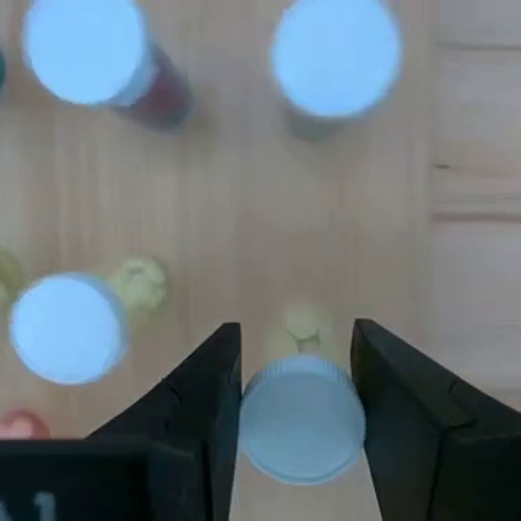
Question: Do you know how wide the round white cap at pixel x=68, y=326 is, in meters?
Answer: 0.028 m.

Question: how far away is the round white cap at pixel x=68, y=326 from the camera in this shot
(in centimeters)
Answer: 10.9 cm.

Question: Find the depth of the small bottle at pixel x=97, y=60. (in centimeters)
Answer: 10.0 cm.

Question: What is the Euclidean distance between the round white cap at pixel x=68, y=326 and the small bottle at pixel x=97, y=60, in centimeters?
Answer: 6.0 cm.

